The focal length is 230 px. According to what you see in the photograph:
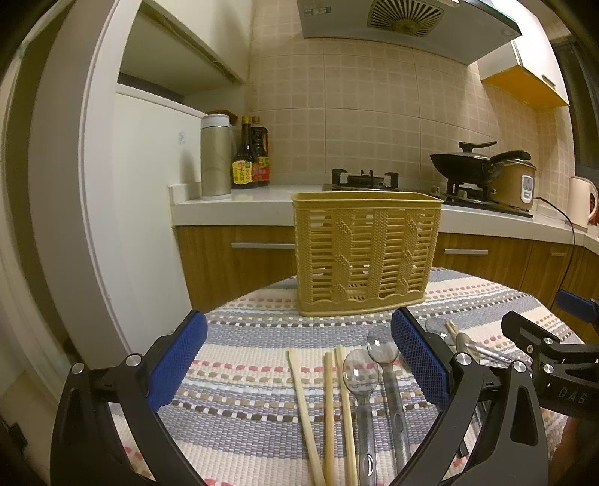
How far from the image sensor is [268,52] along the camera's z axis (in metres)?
0.796

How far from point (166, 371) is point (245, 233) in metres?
0.424

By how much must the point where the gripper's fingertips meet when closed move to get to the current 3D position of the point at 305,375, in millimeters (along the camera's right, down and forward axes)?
(5, 87, 65)

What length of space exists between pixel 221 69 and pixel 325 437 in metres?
1.047

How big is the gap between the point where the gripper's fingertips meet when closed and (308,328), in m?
0.146

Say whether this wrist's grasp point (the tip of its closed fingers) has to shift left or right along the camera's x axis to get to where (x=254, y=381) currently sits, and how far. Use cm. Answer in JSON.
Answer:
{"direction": "left", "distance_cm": 4.3}

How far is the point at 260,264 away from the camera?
0.502 meters

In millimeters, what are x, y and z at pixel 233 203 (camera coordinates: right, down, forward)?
(-135, -91, 452)

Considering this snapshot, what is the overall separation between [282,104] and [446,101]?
2.623 feet

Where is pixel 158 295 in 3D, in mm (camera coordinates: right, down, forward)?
(-309, 103, 430)

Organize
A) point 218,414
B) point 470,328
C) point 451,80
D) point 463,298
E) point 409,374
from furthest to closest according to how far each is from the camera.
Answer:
point 451,80 → point 463,298 → point 470,328 → point 409,374 → point 218,414

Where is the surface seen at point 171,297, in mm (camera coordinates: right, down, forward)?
(-305, 116, 477)

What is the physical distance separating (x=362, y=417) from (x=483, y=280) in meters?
0.341

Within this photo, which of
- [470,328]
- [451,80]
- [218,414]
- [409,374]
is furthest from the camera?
[451,80]

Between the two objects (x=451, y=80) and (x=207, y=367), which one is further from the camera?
(x=451, y=80)

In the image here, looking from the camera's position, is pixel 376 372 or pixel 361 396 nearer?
pixel 361 396

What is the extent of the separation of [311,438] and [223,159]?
0.523 metres

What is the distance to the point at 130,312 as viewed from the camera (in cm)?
33.0

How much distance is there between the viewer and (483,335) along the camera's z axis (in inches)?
8.06

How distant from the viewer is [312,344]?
9.31 inches

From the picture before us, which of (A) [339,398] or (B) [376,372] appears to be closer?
(A) [339,398]

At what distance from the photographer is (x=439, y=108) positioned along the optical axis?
804 millimetres

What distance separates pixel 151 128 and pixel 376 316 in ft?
1.739

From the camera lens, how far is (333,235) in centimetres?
24.6

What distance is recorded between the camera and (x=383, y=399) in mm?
160

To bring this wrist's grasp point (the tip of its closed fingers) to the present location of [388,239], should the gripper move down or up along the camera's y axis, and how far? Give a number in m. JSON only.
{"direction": "up", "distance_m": 0.045}

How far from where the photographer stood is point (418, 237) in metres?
0.254
